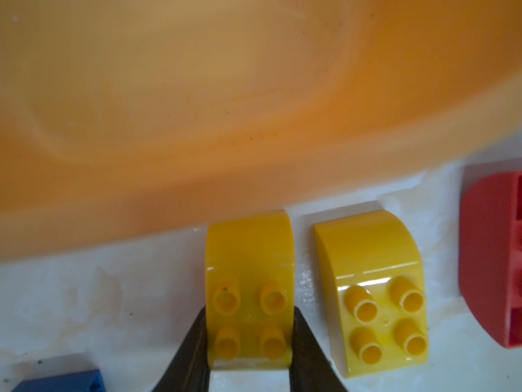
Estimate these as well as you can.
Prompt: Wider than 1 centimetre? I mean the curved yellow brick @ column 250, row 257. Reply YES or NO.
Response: YES

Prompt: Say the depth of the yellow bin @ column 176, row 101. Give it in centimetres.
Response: Approximately 8.2 centimetres.

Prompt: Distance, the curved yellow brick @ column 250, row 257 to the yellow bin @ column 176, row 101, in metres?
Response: Close to 0.060 metres.

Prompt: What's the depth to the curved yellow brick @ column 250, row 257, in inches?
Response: The depth is 3.0 inches.

